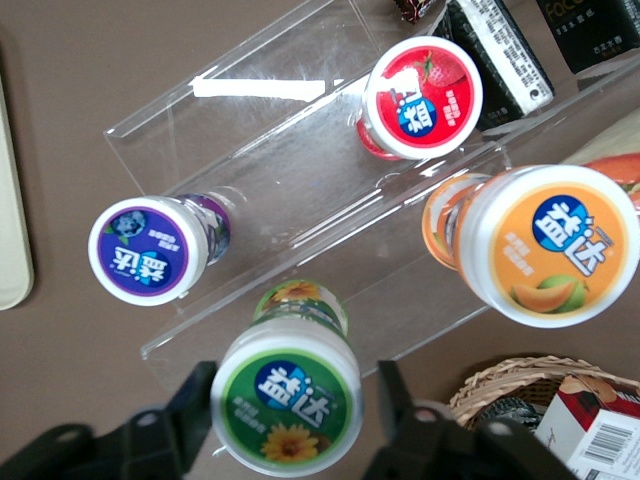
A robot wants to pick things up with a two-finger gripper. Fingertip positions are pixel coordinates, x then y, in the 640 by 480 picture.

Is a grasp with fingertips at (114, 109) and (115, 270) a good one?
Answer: No

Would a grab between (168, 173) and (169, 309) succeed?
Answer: Yes

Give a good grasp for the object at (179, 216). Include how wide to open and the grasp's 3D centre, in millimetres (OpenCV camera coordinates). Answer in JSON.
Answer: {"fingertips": [[141, 179], [195, 304]], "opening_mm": 76, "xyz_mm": [-88, 2, 218]}

